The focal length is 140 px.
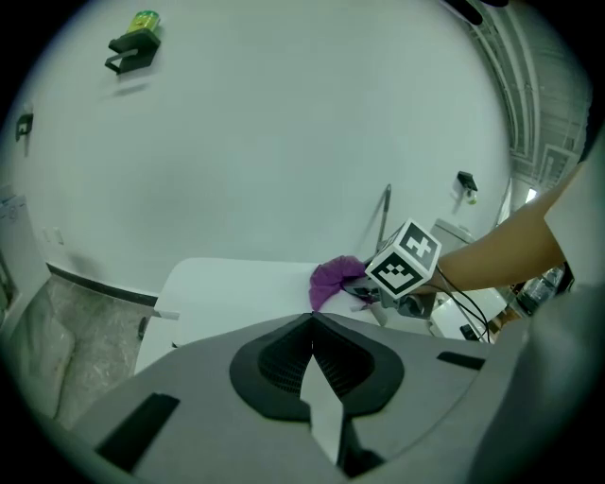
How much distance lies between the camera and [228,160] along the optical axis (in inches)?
13.85

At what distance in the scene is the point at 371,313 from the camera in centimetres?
28.2

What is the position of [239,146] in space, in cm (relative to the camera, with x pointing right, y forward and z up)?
(-19.7, 34.1, 27.5)

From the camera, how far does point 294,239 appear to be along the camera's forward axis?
55.7cm

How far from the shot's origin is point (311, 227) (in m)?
0.551

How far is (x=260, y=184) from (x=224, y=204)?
134mm

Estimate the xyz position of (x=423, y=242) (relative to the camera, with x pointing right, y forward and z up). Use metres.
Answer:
(0.148, 0.153, -0.001)

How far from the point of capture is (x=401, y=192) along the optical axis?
1.910 ft

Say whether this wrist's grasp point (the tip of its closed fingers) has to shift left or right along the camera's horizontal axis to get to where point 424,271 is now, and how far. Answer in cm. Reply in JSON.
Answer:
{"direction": "right", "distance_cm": 12.4}

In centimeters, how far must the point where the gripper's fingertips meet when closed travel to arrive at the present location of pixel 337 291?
21.8

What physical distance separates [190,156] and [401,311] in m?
0.638

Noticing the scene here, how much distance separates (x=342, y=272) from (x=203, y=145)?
1.671ft

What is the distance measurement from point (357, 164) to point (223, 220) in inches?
20.20

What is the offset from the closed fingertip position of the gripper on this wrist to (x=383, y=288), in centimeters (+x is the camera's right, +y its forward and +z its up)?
(9.8, 7.2, -1.3)

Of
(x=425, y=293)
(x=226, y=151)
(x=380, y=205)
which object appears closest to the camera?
(x=425, y=293)

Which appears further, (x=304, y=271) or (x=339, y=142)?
(x=339, y=142)

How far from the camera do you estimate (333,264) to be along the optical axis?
31.9 centimetres

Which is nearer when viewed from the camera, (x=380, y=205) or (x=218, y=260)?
(x=218, y=260)

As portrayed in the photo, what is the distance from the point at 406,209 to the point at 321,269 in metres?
0.617

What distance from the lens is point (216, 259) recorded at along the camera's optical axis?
290 mm

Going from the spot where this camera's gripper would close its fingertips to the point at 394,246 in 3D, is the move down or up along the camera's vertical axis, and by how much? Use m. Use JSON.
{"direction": "up", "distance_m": 0.048}

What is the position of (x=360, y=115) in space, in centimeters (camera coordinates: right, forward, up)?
(17.8, 37.5, 42.9)

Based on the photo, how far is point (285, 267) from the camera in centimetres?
33.8

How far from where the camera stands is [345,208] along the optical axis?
54.9cm

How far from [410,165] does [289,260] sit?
27.48 inches

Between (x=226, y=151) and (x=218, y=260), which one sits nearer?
(x=218, y=260)

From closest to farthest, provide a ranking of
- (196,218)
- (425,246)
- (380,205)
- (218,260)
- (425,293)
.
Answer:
1. (425,246)
2. (425,293)
3. (218,260)
4. (196,218)
5. (380,205)
